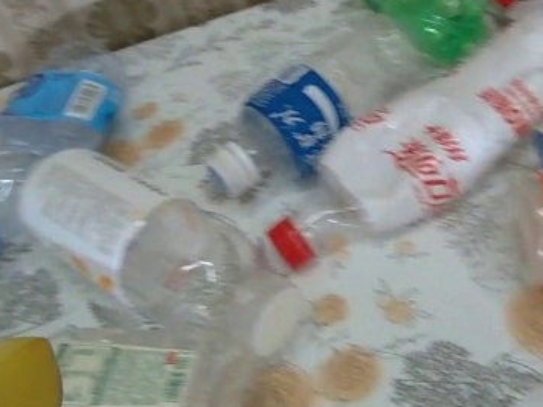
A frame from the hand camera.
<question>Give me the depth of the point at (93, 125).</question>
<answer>about 45.0 cm</answer>
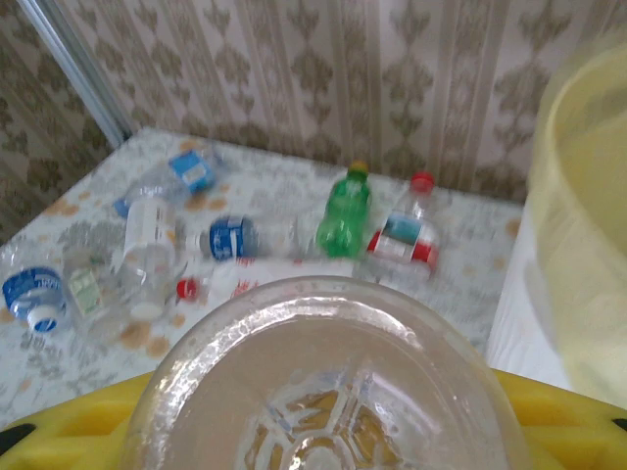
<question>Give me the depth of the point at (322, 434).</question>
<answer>about 6.6 cm</answer>
